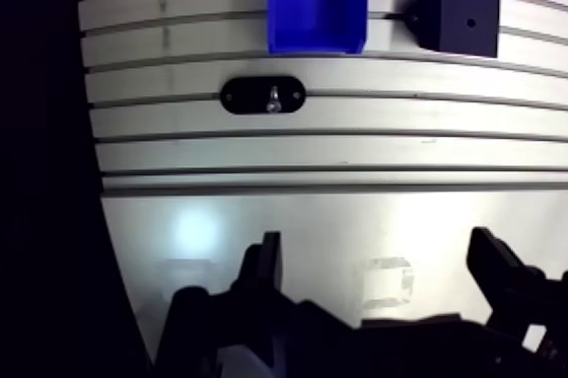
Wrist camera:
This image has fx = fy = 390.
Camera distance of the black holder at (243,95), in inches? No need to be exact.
18 in or so.
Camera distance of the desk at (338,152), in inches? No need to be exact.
20 in or so.
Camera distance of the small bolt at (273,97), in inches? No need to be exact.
17 in or so.
